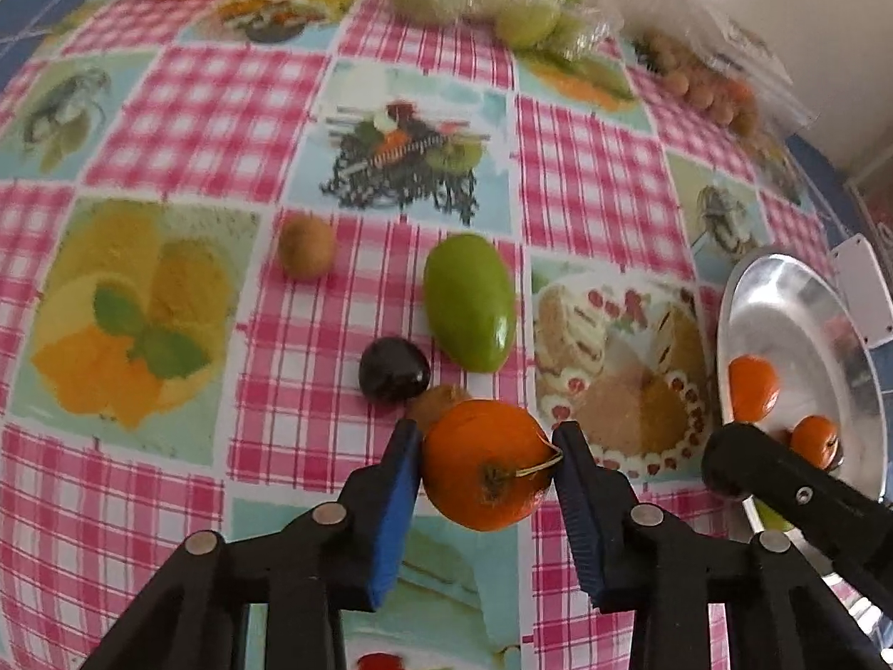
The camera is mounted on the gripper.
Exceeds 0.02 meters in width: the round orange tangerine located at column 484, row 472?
yes
